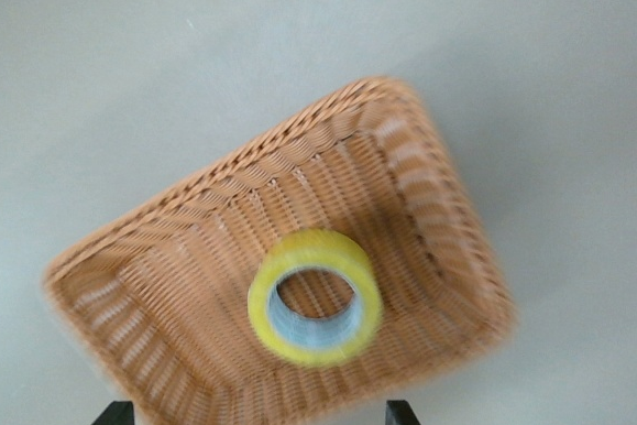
Q: If you wanted to hide one of these under the other, which would go underneath, the brown basket at (151, 289) or the tape?
(a) the brown basket
(b) the tape
A: (b)
Q: The brown basket at (151, 289) would fall on which page of a book spread, right or left, if the image is printed as-is?
(a) left
(b) right
A: (a)
Q: Along a one-metre shelf, which could you line up more of, end to end: the brown basket at (151, 289) or the tape?
(a) the tape
(b) the brown basket
A: (a)
